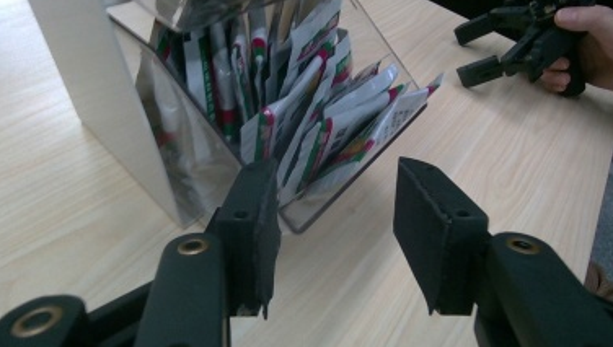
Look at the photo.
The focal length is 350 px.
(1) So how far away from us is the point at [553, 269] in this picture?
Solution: 2.4 inches.
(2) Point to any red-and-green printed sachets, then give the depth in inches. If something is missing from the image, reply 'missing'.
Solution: [325, 124], 6.5 inches
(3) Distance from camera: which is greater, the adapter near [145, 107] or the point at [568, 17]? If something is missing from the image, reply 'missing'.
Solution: missing
